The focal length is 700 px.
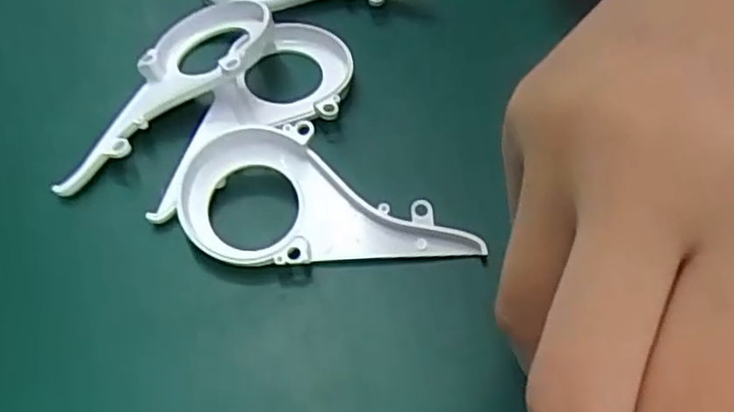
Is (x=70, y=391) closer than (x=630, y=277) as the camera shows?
No

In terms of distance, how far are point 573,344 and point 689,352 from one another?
18 millimetres

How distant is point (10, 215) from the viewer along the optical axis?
673mm

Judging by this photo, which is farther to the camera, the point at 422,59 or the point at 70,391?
the point at 70,391

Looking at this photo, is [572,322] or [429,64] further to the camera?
[429,64]

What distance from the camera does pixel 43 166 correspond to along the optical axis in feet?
2.176

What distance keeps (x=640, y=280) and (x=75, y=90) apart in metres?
0.618

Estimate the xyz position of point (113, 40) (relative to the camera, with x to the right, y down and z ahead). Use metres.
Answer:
(-0.218, -0.143, 0.617)

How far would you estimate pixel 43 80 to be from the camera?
2.087 ft

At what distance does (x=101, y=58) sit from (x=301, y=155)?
0.466m

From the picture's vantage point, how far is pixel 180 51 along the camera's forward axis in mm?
270

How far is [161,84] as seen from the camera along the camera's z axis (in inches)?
10.10

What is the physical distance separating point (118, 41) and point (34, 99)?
0.099 meters

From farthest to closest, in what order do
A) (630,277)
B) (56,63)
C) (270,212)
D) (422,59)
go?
(56,63)
(422,59)
(270,212)
(630,277)

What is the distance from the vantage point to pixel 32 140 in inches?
25.74

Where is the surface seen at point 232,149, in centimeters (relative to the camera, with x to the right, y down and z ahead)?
(-4.3, -1.8, 22.7)

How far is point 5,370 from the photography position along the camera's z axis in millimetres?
687

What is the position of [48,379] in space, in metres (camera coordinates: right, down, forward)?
(-0.307, 0.168, 0.696)

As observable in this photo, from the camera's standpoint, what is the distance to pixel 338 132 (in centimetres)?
25.1

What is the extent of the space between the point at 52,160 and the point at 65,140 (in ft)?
0.079

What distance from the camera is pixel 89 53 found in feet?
2.051

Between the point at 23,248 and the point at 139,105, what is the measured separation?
0.501 m

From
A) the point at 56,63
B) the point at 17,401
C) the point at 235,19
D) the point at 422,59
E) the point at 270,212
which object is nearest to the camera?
the point at 270,212
